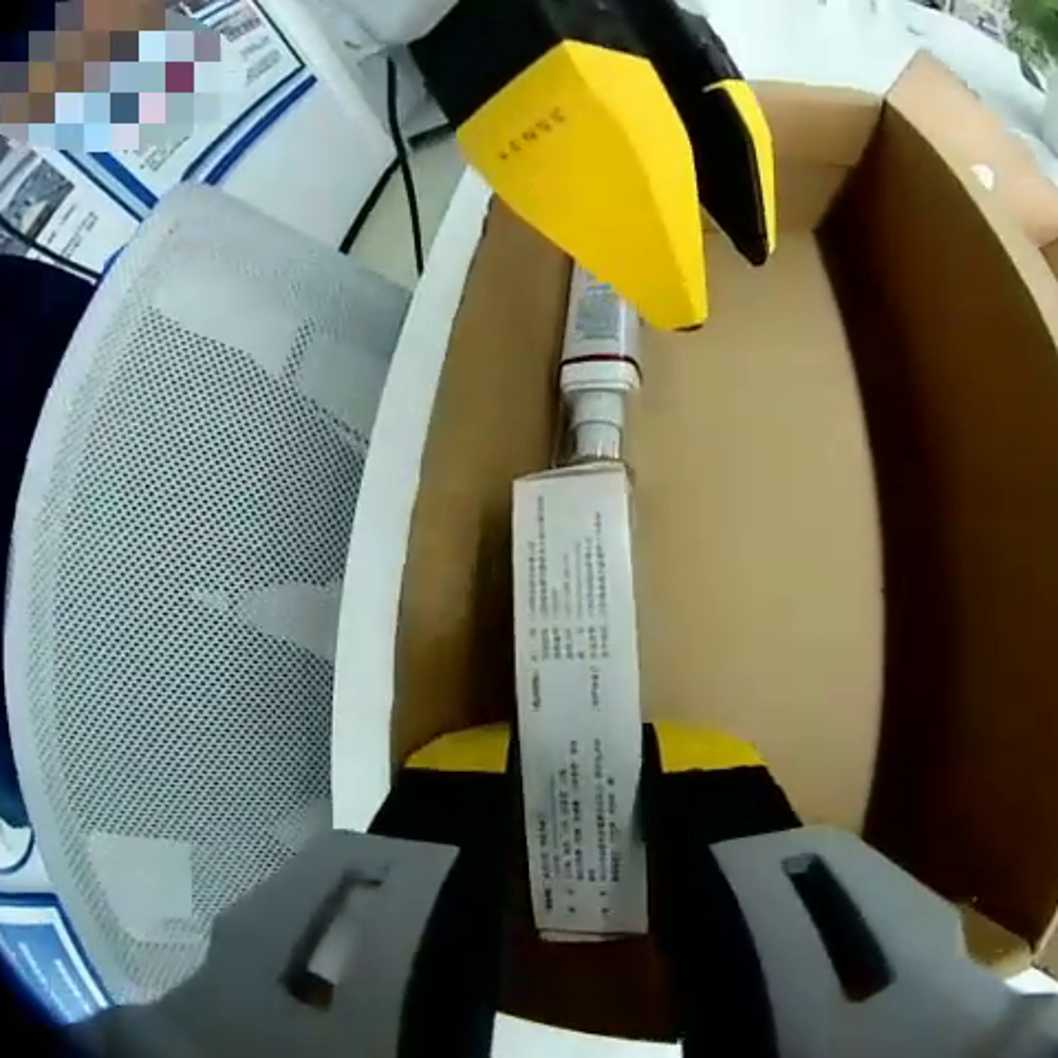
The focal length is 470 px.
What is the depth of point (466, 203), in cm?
25.4
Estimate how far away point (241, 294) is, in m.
0.169
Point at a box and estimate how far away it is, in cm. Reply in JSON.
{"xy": [891, 563], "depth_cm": 13.9}
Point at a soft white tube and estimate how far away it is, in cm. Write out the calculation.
Position in the image: (602, 325)
Edges: (560, 362), (638, 362)
Apparent span = 638 − 560 = 78 px
Actual span ≈ 2.7 cm
Depth = focal length × actual span ÷ apparent span = 470 × 2.7 ÷ 78 = 16.3 cm
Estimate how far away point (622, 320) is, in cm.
15.9
